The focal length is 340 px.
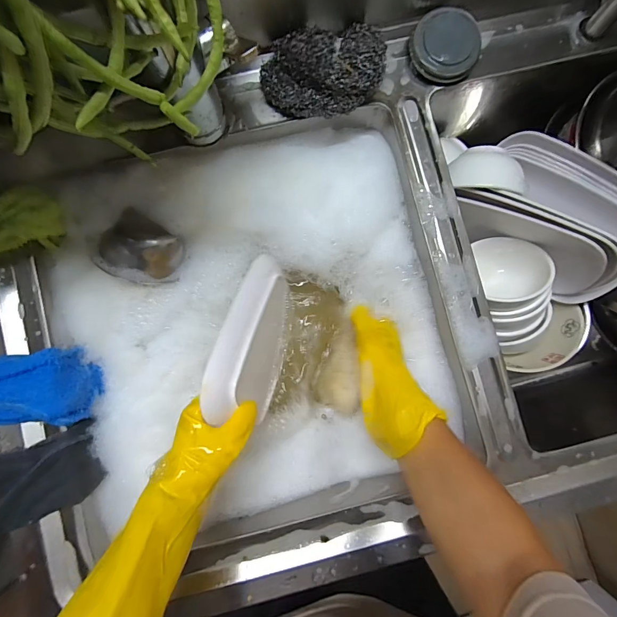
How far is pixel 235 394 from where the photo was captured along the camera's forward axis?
13.79 inches

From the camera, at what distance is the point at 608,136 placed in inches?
18.14

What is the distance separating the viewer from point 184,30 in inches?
9.47

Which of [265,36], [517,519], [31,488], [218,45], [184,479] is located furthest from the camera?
[265,36]

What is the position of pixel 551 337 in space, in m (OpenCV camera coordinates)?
(0.364, 0.042, 0.517)

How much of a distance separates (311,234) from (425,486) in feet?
0.99

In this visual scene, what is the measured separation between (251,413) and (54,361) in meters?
0.23

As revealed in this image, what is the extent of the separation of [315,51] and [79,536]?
0.59 metres

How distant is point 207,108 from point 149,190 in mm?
130

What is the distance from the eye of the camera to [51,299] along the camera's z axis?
40.5 cm

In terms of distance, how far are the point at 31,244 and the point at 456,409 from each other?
55.9 cm

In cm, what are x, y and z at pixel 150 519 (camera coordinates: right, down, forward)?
(-12.9, 17.2, 28.2)

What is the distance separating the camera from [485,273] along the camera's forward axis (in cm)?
51.1

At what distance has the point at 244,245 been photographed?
0.44 metres

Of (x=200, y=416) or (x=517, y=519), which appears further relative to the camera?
(x=200, y=416)

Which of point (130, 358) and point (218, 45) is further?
point (130, 358)

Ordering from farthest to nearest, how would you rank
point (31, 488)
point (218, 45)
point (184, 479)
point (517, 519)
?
point (31, 488) > point (184, 479) > point (517, 519) > point (218, 45)

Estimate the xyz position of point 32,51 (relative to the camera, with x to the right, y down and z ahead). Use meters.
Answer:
(-0.150, -0.140, 0.180)

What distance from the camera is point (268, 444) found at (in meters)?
0.45

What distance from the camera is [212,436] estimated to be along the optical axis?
1.072 feet

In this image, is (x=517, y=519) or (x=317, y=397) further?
(x=317, y=397)

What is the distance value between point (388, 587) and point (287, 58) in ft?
2.25

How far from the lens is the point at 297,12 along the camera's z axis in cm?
39.7
